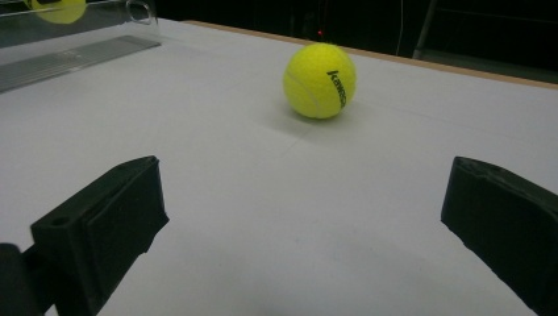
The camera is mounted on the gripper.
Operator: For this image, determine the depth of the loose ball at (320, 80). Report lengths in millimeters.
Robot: 232 mm.
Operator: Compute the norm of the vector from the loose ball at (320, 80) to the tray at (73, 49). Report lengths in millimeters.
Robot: 324 mm.
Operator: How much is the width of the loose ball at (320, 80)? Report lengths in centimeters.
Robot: 6.2 cm.
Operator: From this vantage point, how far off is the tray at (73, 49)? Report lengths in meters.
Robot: 0.354 m.
